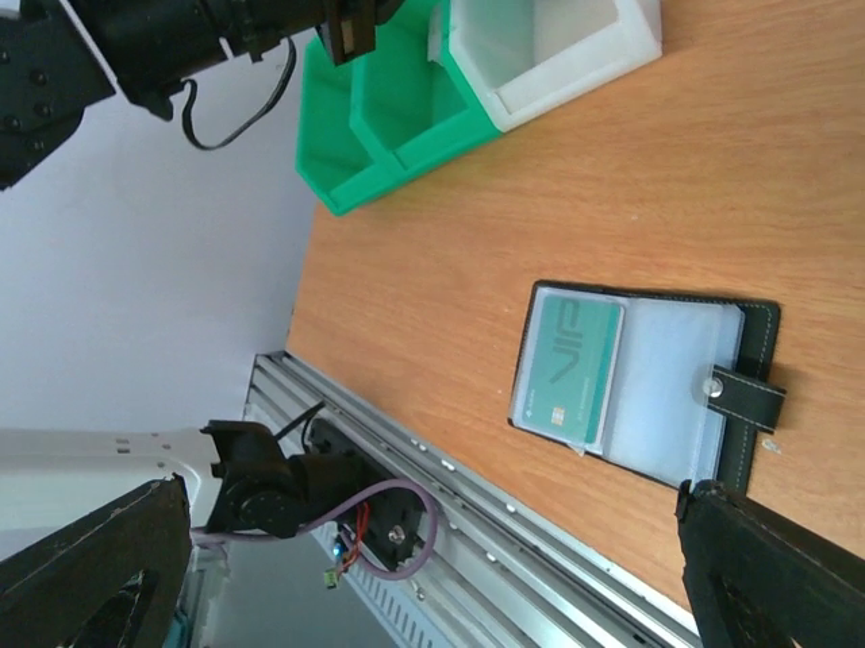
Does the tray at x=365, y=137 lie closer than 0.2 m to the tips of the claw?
No

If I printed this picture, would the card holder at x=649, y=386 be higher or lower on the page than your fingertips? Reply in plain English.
In the picture, the card holder at x=649, y=386 appears higher than the fingertips.

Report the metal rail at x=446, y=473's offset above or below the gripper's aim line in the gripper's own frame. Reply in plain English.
The TCP, moving up or down in the tool frame to center on the metal rail at x=446, y=473, needs to go 0.226 m down.

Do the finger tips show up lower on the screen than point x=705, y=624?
No.

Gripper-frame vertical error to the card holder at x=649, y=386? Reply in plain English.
The up/down offset of the card holder at x=649, y=386 from the tool axis, in the gripper's own frame, is 0.087 m down.

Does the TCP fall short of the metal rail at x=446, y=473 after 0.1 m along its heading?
Yes

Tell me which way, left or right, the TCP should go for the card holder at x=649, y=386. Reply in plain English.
Aligning the TCP with the card holder at x=649, y=386 requires a shift to the right.

